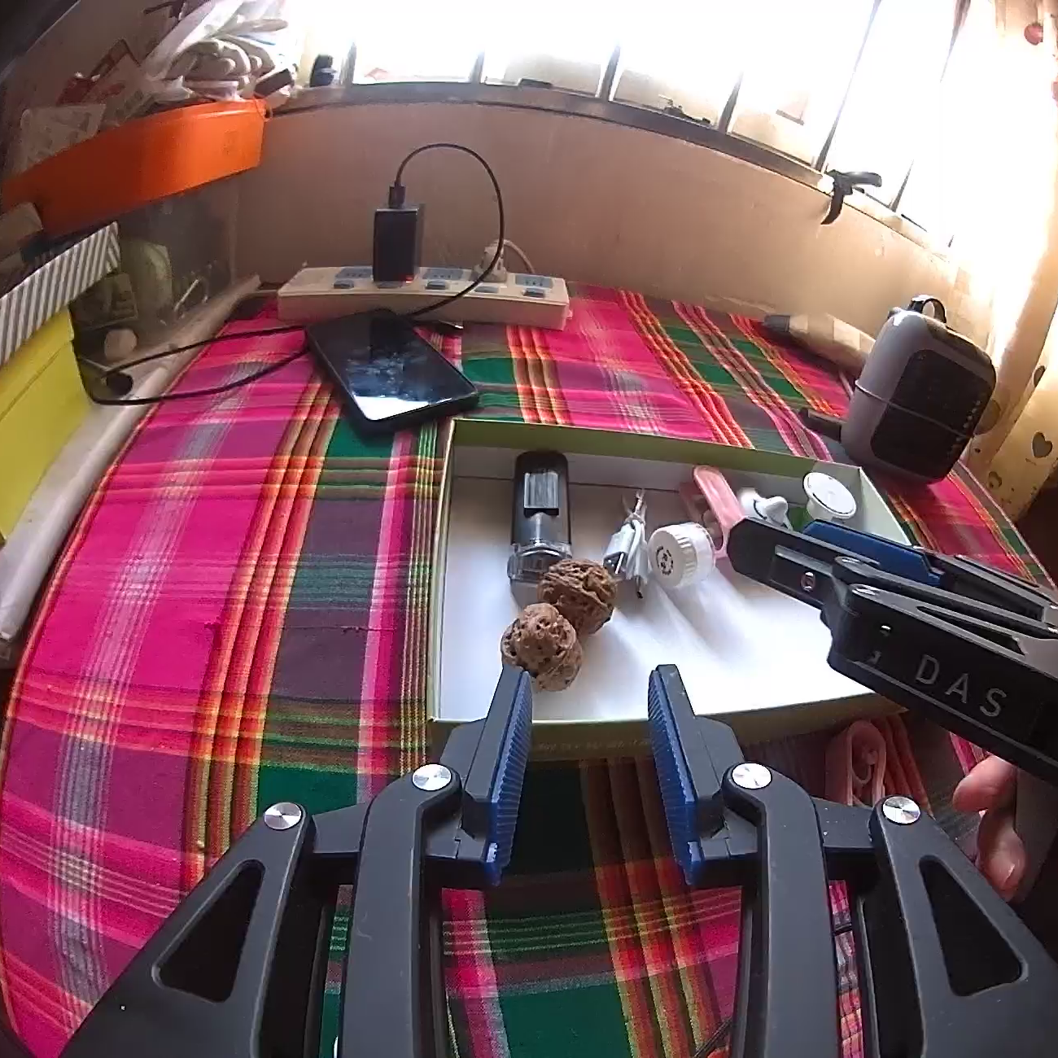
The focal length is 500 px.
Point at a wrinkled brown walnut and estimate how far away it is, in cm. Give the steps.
Pixel: (540, 640)
Edges: (514, 620), (576, 674)
Size in the image = √((576 − 514)² + (674 − 620)²) = 82 px
Physical size ≈ 2.7 cm
Distance from the camera = focal length × physical size / size in the image = 500 × 2.7 / 82 = 16.5 cm
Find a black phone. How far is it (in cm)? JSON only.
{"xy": [391, 380], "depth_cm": 28.1}
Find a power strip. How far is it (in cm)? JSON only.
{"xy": [319, 291], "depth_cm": 33.4}
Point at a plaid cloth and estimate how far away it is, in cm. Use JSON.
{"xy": [224, 655], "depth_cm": 15.6}
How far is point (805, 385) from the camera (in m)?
0.446
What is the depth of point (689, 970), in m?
0.120
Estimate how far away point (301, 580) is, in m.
0.188
